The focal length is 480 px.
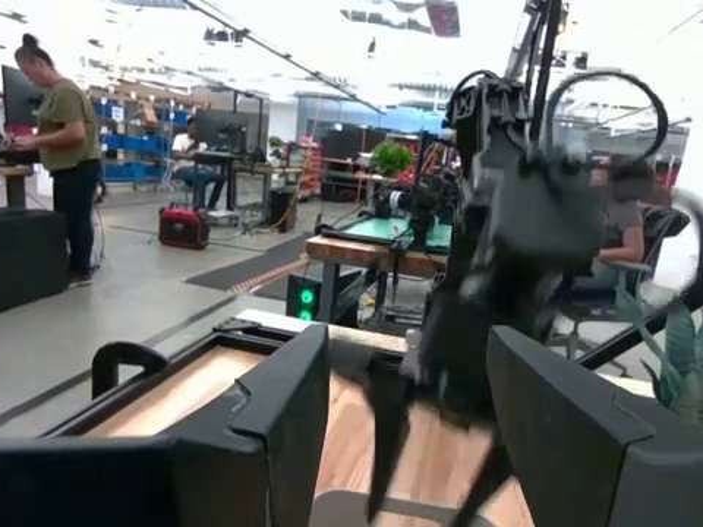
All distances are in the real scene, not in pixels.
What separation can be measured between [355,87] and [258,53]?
1.128 meters

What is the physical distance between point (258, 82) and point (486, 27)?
98.11 inches

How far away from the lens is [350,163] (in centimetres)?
516.2

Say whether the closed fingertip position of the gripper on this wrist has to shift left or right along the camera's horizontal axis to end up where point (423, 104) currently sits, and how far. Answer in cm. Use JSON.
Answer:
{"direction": "right", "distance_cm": 75.4}

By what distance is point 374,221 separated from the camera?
225.4 centimetres

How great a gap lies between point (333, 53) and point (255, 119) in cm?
108.8

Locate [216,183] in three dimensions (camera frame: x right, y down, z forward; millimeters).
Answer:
(-1470, -870, 5266)

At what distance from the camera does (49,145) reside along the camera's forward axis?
3207 millimetres

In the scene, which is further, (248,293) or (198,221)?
(198,221)

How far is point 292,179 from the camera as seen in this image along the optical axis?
17.560 feet

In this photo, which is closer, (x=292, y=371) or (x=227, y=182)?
(x=292, y=371)

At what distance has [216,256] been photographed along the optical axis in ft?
14.789

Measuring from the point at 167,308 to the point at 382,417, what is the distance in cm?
317.4

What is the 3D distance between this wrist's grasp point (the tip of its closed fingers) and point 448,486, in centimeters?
44.7

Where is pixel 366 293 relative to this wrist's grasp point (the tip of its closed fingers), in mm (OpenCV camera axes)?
(68, 140, 2418)

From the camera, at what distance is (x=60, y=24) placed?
194.51 inches

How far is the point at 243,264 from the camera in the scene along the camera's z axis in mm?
4334

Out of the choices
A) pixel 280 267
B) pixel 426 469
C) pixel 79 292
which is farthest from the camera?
pixel 280 267

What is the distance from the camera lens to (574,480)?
6.8cm

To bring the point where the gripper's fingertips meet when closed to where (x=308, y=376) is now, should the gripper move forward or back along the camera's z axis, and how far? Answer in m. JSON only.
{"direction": "back", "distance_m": 0.028}

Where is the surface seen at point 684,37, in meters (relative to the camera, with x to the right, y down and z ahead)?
(2.809, -1.909, 3.815)

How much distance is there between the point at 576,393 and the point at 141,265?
14.501 ft

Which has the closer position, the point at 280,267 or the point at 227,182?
the point at 280,267

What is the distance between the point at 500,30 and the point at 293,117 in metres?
2.341

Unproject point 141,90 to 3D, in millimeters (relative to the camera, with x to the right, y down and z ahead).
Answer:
(-2254, -1867, 5216)

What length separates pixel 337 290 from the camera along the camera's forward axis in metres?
2.045

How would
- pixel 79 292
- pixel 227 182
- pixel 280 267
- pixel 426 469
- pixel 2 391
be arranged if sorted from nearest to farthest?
pixel 426 469, pixel 2 391, pixel 79 292, pixel 280 267, pixel 227 182
